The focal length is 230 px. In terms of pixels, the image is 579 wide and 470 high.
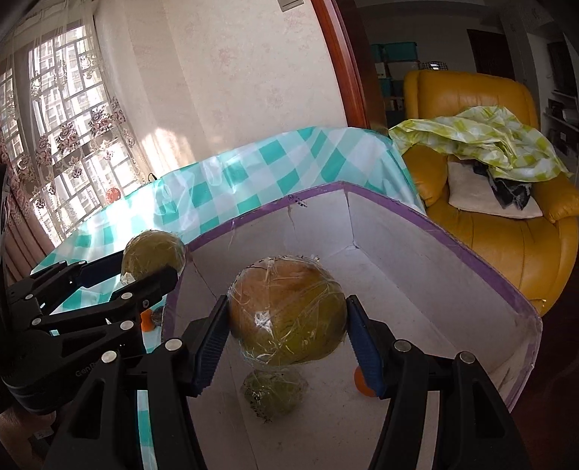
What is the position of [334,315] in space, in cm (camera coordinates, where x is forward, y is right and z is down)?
(9.7, 2.0, 3.5)

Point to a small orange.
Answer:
(148, 319)

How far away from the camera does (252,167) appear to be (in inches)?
22.81

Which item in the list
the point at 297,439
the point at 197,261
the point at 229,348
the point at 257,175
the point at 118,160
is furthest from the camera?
the point at 118,160

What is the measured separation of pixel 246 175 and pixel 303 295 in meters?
0.53

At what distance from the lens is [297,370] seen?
0.726 feet

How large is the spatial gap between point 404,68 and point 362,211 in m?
4.05

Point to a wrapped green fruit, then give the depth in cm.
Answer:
(273, 393), 17.8 cm

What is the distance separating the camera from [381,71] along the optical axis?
3.00 metres

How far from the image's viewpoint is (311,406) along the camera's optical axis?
0.18 m

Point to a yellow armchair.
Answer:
[493,219]

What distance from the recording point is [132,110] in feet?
3.00

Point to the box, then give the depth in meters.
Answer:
(434, 229), 0.188 meters

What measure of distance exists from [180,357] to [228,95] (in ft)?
3.45

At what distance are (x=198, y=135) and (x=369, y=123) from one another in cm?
85.4

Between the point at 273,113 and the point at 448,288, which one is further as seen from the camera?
the point at 273,113

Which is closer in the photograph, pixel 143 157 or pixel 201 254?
pixel 201 254

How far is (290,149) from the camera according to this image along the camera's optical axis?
0.56 meters

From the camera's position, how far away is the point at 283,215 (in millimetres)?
325

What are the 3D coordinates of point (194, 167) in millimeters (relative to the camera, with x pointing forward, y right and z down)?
(578, -260, -187)

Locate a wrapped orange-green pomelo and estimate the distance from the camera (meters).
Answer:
(286, 313), 0.090 meters

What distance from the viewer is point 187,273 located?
25.9cm
